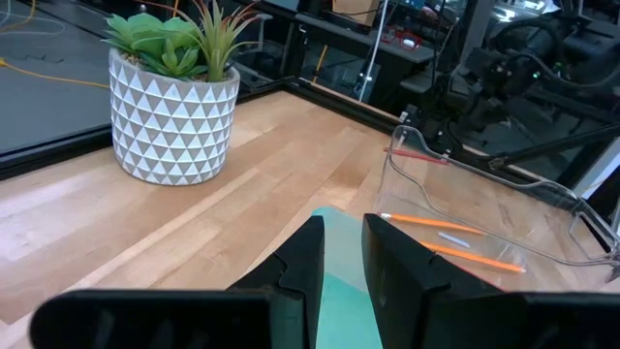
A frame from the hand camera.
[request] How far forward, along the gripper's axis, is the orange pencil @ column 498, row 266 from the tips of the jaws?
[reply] Estimated 241 mm.
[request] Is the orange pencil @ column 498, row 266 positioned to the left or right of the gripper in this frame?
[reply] Confirmed: right.
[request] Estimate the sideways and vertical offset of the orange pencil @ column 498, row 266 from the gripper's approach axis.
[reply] You'd move 227 mm right and 188 mm down.
